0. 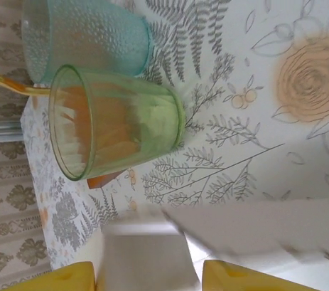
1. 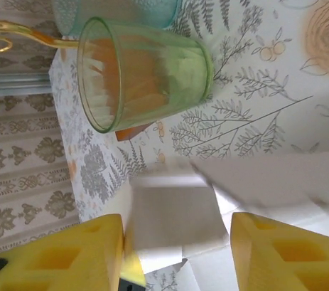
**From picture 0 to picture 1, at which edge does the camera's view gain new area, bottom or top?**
Bottom.

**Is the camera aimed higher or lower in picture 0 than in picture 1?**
Higher.

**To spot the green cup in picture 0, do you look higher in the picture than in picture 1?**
No.

